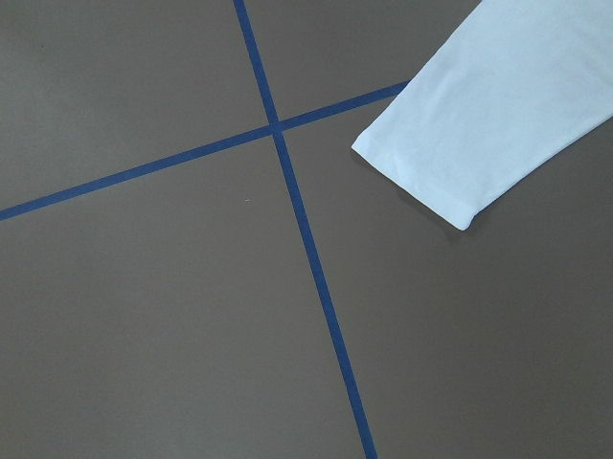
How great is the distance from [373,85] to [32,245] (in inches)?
14.65

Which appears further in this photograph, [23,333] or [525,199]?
[23,333]

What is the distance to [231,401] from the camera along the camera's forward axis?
41.8 centimetres

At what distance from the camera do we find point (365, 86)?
425 mm

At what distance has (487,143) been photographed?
41.1 cm

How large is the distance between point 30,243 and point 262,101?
0.273 m

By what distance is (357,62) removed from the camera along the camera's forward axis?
0.427m

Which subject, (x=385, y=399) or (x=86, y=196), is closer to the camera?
(x=385, y=399)

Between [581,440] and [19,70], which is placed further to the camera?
[19,70]

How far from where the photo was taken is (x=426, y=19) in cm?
42.4

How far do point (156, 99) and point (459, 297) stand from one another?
0.348 meters

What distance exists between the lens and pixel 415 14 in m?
0.425

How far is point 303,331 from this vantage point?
1.363 ft

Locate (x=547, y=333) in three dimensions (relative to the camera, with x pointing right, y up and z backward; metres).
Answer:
(0.213, -0.090, -0.395)

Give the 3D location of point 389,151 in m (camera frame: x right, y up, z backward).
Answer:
(0.077, 0.076, -0.419)

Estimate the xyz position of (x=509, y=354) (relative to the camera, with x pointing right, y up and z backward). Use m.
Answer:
(0.180, -0.109, -0.397)

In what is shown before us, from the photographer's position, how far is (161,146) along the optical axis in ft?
1.443

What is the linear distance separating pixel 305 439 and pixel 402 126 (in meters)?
0.304

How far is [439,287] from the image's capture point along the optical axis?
40.7 centimetres

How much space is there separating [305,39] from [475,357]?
339mm

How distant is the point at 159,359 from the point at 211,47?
0.309 m
